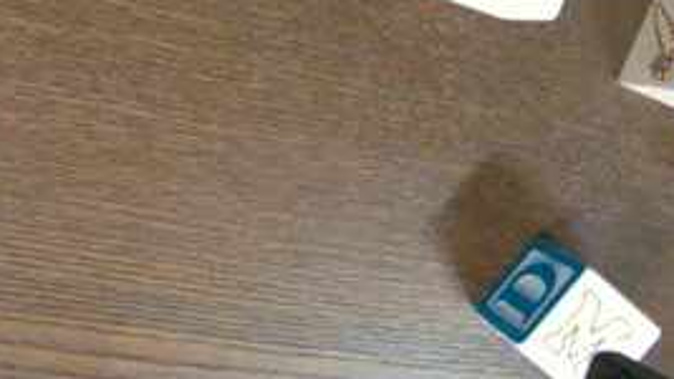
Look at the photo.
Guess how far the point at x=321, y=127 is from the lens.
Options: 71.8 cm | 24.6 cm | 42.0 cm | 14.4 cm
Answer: 24.6 cm
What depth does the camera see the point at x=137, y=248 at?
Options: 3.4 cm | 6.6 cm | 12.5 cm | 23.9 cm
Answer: 23.9 cm
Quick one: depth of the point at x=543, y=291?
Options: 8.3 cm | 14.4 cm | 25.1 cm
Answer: 25.1 cm
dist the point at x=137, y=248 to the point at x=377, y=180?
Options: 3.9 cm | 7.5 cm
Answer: 7.5 cm
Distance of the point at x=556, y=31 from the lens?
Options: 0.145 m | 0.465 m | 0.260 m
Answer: 0.260 m
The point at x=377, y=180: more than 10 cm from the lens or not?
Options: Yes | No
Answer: Yes
